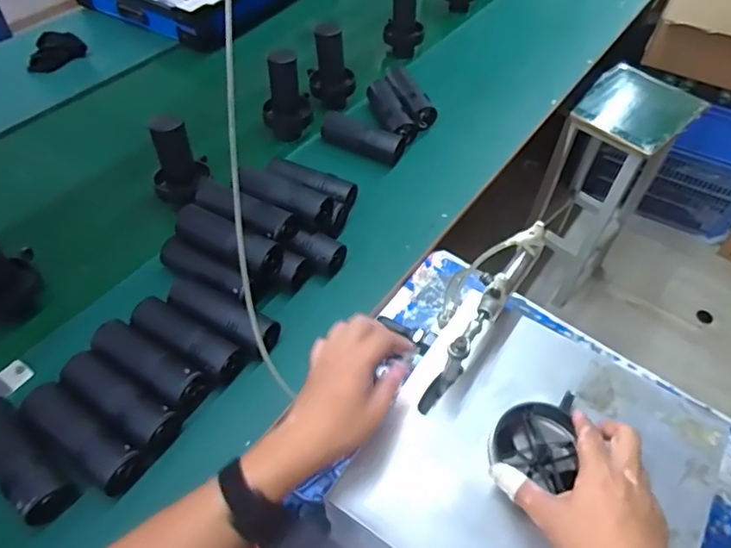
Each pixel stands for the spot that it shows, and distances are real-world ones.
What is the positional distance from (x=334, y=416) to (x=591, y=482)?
8.64 inches

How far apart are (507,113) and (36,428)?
1.018 meters

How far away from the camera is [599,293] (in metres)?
1.714

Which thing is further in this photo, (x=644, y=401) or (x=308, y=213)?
(x=308, y=213)

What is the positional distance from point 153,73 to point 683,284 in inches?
67.65

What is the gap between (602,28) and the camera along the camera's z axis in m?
1.379

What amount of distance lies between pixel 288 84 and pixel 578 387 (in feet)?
2.509

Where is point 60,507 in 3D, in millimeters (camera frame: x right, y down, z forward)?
(-350, 269, 599)

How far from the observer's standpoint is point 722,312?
5.678ft

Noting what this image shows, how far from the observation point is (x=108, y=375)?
661 millimetres

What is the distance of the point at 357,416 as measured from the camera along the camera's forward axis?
45.1cm

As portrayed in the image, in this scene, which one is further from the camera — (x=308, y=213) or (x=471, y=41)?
(x=471, y=41)

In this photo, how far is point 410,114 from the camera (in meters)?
1.058

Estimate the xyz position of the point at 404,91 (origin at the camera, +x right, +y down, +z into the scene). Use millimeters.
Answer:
(82, -379, 1084)

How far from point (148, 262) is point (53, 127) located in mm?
558

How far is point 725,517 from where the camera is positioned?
631 millimetres

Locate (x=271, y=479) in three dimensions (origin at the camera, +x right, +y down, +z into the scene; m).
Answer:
(-0.078, 0.171, 0.433)

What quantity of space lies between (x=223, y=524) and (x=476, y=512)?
8.93 inches

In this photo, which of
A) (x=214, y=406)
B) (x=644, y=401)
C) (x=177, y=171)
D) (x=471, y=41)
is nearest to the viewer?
(x=644, y=401)

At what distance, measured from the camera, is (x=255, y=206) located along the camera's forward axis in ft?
2.619

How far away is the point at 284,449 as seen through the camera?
442 mm

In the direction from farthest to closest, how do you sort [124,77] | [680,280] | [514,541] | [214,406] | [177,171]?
[680,280] → [124,77] → [177,171] → [214,406] → [514,541]

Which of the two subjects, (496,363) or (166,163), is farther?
(166,163)
